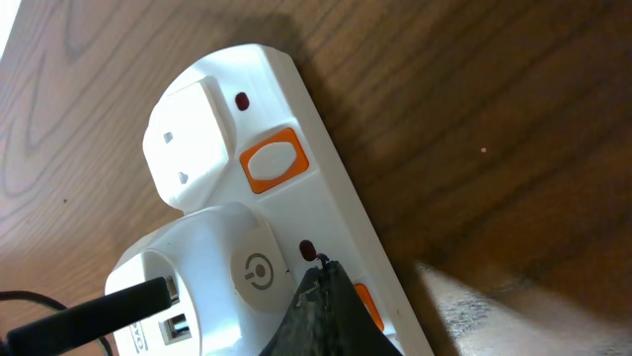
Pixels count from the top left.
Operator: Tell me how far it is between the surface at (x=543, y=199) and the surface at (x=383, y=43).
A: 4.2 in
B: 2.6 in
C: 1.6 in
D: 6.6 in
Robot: B
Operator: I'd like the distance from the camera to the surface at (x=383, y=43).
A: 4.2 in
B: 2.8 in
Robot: A
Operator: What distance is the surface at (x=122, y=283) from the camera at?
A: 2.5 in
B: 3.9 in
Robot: B
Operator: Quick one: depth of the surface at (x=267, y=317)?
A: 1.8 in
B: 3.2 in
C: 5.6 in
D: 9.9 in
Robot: B
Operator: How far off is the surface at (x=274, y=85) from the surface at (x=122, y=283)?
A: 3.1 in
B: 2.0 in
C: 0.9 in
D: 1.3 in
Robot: A
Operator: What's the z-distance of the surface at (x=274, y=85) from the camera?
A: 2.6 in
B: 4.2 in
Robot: B
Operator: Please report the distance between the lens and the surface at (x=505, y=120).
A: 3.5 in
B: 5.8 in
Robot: A
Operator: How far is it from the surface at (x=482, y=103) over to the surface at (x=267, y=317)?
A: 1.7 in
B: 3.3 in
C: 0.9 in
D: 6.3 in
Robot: B
